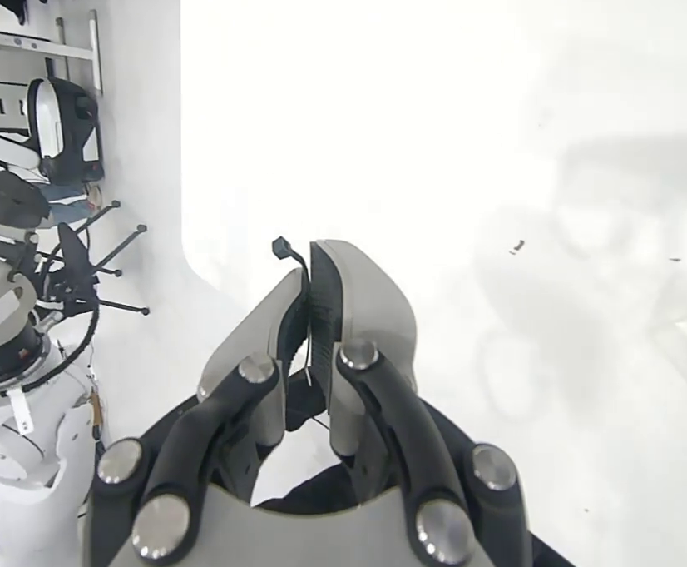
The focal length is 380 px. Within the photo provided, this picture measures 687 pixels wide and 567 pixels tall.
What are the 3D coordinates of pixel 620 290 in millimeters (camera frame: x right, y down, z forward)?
(161, 3, 237)

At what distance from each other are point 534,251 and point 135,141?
8.109ft

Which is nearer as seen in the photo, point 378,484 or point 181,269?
point 378,484

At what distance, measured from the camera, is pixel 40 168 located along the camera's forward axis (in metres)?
2.384

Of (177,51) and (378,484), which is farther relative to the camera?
(177,51)

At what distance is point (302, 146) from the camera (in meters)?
0.369

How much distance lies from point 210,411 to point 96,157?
3051 millimetres

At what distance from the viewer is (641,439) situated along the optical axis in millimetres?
251

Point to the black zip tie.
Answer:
(281, 245)

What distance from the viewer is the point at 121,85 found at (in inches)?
80.45

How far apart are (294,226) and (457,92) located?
0.679ft

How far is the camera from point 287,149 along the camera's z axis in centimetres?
38.4

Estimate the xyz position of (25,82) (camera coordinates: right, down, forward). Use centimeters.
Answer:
(-227.7, -143.2, 235.3)

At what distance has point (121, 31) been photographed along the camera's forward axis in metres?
1.904

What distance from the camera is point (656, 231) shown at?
22.1 centimetres

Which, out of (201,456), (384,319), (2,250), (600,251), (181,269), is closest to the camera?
(201,456)

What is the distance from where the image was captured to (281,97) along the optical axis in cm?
37.1

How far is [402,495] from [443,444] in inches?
0.53
